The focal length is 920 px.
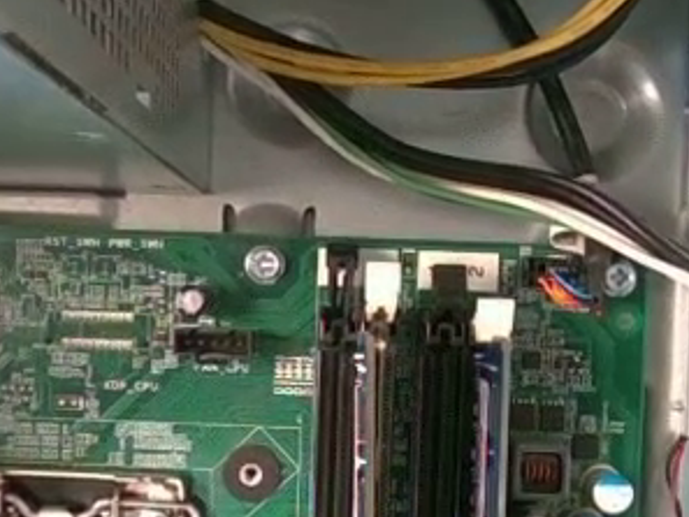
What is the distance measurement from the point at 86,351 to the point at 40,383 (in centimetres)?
1.2

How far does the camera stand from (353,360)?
17.8 centimetres

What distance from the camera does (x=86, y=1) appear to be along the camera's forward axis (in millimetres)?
99

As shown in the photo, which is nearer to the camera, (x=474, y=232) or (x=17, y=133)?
(x=17, y=133)

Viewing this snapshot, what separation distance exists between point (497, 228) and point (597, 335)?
3.0 cm

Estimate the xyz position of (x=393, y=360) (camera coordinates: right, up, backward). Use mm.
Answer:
(9, -20, -180)

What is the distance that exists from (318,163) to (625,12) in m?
0.070

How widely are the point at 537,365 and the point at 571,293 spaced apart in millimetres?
18

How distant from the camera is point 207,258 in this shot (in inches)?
7.50

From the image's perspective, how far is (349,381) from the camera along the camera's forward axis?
178 mm

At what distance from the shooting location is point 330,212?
0.653 ft

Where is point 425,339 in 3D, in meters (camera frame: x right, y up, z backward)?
(0.015, -0.016, -0.177)

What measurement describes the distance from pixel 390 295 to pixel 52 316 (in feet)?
0.235

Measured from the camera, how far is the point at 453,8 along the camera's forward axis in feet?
0.665

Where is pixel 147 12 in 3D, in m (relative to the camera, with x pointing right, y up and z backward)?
(-0.028, 0.035, -0.132)

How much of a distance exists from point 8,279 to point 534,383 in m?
0.111

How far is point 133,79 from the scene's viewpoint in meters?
0.123

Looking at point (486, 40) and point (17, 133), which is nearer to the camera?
point (17, 133)

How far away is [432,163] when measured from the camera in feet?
0.616

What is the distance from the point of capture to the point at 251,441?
0.188 metres

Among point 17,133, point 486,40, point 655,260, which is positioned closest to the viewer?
point 17,133

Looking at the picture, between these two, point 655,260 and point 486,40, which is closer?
point 655,260

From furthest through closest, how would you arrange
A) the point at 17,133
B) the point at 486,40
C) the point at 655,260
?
1. the point at 486,40
2. the point at 655,260
3. the point at 17,133
